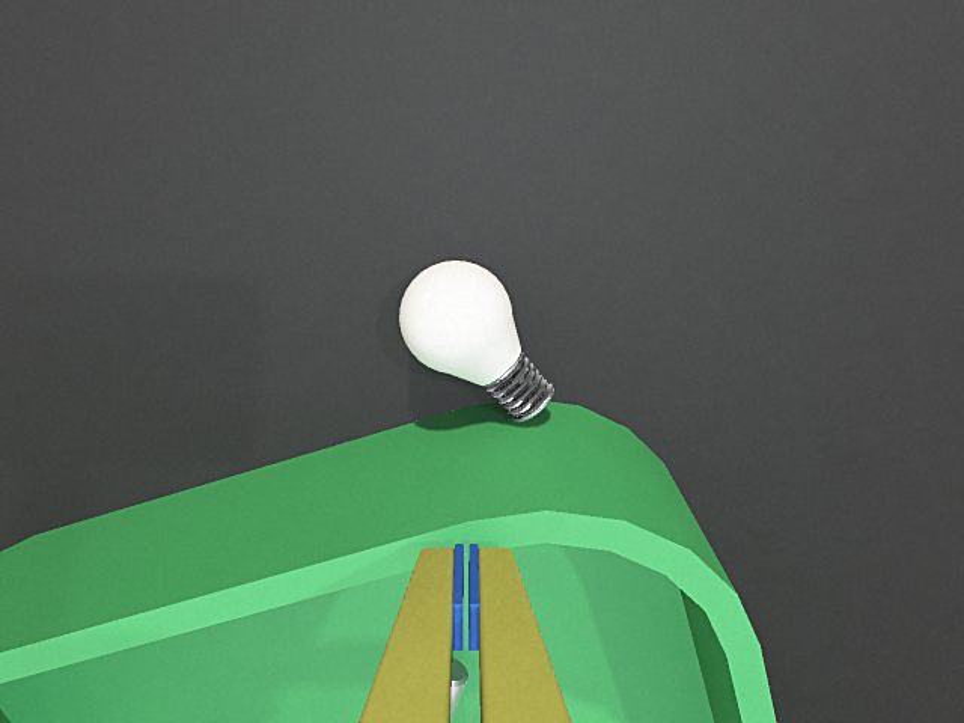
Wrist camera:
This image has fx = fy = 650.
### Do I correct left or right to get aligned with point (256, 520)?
Point (256, 520)? left.

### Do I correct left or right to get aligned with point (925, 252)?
Point (925, 252)? right.

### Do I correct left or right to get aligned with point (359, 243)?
Point (359, 243)? left.

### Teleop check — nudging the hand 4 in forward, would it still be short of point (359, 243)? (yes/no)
No.

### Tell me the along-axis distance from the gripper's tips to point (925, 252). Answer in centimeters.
4.8 cm ahead.

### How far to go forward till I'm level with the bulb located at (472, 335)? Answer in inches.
Approximately 1.0 in.

